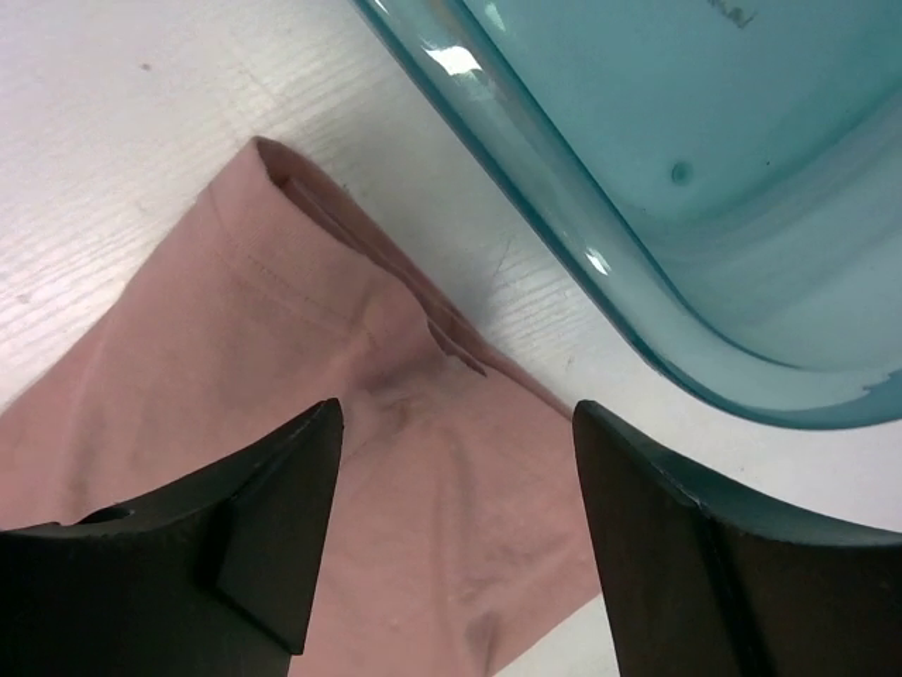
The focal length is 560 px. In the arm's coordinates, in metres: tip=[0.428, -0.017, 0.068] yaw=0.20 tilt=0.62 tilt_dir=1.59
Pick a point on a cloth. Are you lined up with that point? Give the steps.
Cloth: at (276, 303)
Going straight down, the gripper lands at: (439, 358)
Gap right in the image ≈ -0.055 m
Gap up in the image ≈ 0.021 m
Image right, in the arm's axes = (cos(yaw), sin(yaw)) = (cos(0.20), sin(0.20)) = (0.980, 0.199)
Image up, in the arm's axes = (-sin(yaw), cos(yaw)) = (-0.199, 0.980)
Move = gap right × image right + gap up × image up = -0.055 × (0.980, 0.199) + 0.021 × (-0.199, 0.980) = (-0.058, 0.010) m
Goal = tip + move = (0.428, -0.017) + (-0.058, 0.010) = (0.370, -0.007) m
Distance to move = √((-0.058)² + 0.010²) = 0.059 m
Lined up (within 0.02 m)? 0.059 ≥ 0.02, so no
